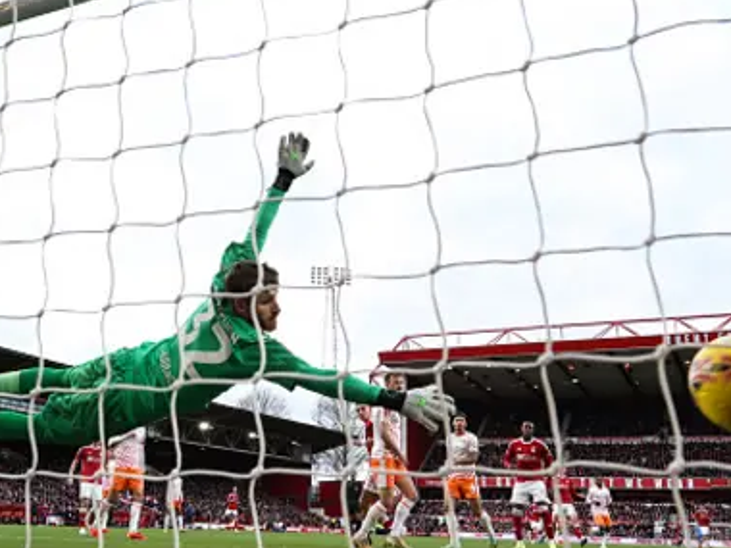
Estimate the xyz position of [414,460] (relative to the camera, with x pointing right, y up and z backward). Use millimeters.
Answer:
(1570, -6108, -30667)

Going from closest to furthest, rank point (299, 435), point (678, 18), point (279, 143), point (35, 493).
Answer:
point (678, 18) → point (279, 143) → point (35, 493) → point (299, 435)

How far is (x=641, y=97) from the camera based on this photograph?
2.58 meters

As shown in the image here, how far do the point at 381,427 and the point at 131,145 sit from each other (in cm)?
600

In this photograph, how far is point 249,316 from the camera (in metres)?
4.34

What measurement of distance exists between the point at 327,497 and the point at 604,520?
97.0 feet

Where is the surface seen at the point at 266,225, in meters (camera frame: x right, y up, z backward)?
(-0.45, 0.22, -4.13)

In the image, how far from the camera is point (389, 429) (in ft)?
29.5

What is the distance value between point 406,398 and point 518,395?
25.3 metres

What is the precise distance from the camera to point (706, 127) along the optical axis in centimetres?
244

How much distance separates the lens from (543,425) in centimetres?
3378

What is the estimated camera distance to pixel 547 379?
276 cm

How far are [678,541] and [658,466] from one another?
4.93 m

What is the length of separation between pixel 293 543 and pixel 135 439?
8.46 ft

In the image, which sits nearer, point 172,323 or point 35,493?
point 172,323

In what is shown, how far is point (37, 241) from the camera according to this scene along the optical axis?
11.1ft

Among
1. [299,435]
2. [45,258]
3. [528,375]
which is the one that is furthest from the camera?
[299,435]

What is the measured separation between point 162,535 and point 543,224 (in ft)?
44.1

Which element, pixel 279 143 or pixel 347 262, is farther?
pixel 279 143

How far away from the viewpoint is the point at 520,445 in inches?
484

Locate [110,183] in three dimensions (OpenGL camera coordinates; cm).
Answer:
(-94, 33, -332)

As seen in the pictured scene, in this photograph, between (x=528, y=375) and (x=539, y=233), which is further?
(x=528, y=375)

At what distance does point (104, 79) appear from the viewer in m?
3.41
